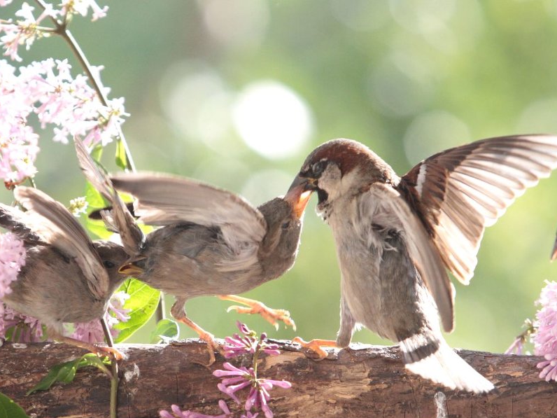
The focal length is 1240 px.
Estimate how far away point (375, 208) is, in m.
0.624
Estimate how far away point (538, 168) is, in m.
0.582
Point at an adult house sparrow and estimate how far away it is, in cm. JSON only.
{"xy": [418, 235], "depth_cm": 57.8}
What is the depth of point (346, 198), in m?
0.631
